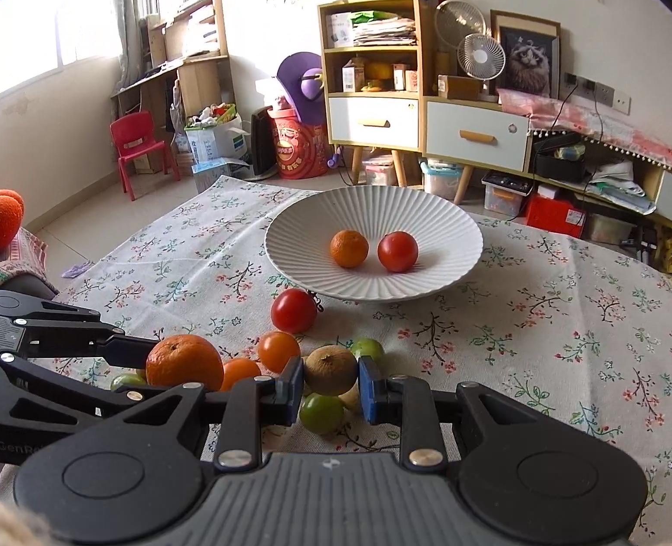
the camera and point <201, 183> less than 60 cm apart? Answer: no
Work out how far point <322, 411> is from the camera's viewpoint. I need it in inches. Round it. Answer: roughly 7 in
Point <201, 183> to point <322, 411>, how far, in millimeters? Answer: roughly 1479 mm
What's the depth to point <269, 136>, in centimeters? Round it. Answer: roughly 140 cm
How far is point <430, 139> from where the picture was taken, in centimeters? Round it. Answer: roughly 104 cm
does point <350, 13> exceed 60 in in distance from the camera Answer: no
